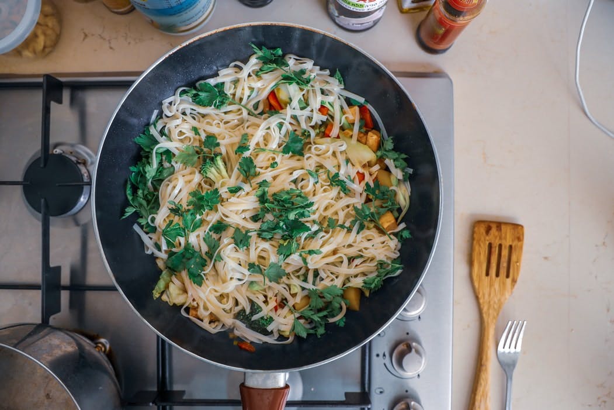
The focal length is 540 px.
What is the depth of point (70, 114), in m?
0.52
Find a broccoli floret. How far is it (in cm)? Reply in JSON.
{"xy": [256, 323], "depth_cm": 49.6}
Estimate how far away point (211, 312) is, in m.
0.49
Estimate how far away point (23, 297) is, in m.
0.52
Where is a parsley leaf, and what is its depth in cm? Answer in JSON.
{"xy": [382, 274], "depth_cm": 48.1}
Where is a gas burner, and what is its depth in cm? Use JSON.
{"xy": [59, 181], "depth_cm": 50.1}
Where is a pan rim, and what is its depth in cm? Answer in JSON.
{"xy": [400, 88], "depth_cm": 46.4}
